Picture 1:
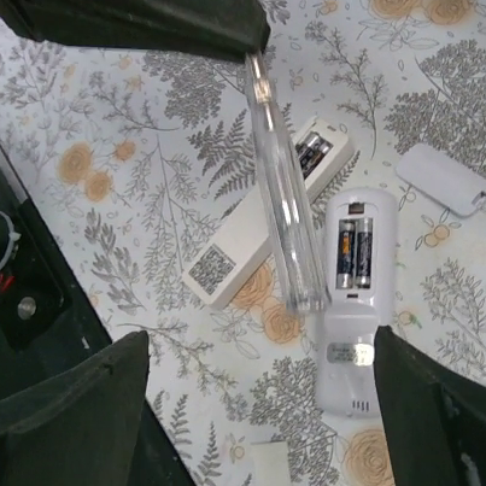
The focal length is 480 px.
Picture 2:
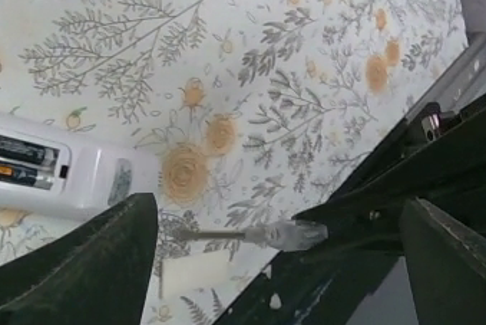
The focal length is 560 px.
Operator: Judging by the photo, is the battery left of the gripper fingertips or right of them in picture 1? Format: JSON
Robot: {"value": "right"}
